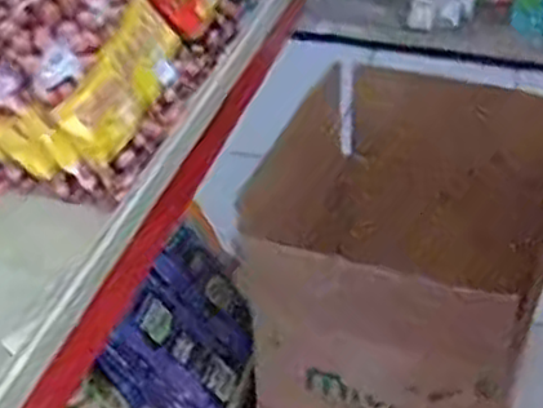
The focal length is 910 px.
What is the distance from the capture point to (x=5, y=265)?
574mm

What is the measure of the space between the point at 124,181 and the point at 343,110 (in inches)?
22.67

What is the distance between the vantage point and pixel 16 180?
625mm

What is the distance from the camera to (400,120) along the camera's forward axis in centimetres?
114.2

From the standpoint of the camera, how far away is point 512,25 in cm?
180.1

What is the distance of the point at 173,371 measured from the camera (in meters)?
0.98

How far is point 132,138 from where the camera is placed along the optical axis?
2.044 feet

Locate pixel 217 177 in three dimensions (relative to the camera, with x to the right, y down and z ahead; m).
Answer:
(-0.097, -0.047, 1.662)

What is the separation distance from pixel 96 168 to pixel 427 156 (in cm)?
63.6

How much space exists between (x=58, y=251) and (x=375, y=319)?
40.3cm

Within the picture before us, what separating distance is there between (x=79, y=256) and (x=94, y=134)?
8.1 cm

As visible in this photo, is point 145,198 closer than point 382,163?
Yes

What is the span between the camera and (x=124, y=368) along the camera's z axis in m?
0.98

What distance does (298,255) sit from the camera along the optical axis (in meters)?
0.89

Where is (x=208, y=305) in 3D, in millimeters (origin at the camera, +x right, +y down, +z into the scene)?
(-71, 115, 1039)

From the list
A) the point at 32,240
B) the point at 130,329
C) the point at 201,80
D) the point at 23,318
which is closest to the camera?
the point at 23,318

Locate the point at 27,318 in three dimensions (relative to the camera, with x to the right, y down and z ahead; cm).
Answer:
(-13.9, 6.6, 53.6)

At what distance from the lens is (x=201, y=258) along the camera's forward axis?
1.05 meters

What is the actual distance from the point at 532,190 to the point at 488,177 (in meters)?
0.06

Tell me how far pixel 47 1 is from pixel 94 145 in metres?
0.10

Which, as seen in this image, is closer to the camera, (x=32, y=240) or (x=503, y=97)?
(x=32, y=240)

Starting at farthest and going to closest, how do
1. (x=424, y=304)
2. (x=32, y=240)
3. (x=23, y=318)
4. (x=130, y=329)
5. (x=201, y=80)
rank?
(x=130, y=329)
(x=424, y=304)
(x=201, y=80)
(x=32, y=240)
(x=23, y=318)

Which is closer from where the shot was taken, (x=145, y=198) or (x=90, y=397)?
(x=145, y=198)
